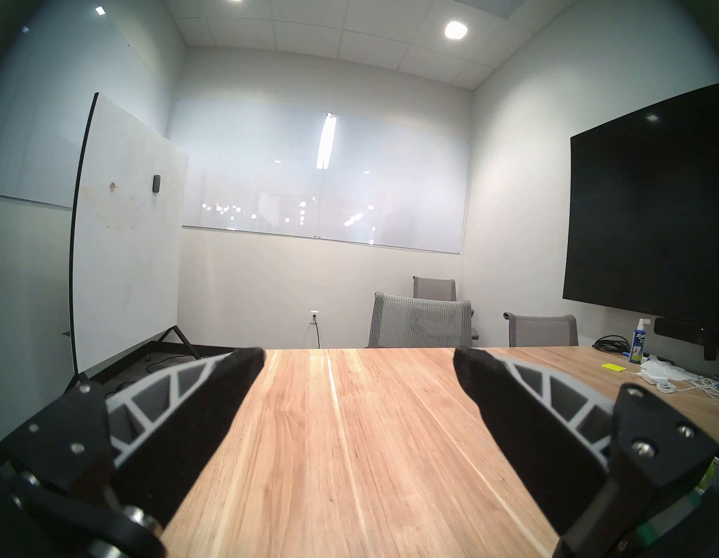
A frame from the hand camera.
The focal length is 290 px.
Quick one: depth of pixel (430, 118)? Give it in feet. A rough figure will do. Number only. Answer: 9
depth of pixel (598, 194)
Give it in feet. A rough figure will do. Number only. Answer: 4
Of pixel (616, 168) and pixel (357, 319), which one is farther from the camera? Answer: pixel (357, 319)
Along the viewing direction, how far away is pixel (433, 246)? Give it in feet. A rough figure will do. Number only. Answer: 9
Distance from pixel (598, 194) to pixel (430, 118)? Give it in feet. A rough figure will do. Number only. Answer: 7
